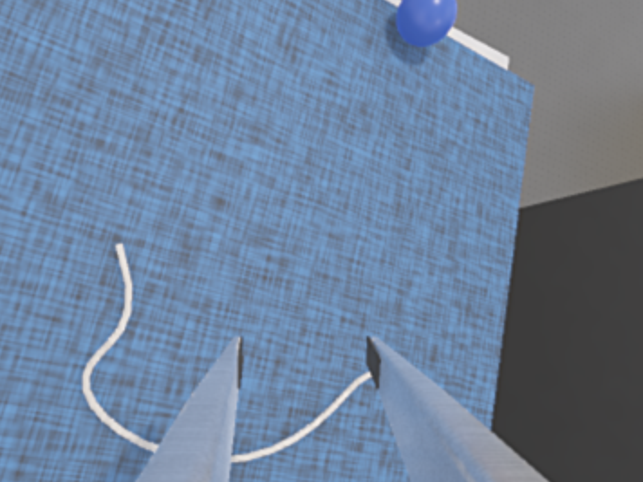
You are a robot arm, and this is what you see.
| spatial distance the ball @ (427,13) to point (302,282) | 209 millimetres |
| spatial distance point (13,475) to point (340,434) | 189 millimetres |
| spatial distance point (174,92) to point (372,98) | 148 millimetres |
| spatial distance point (206,257) to point (622,172) | 2195 millimetres |
| farther one between point (206,257) and the ball @ (427,13) | The ball @ (427,13) |
| point (372,98) depth value | 350 millimetres |
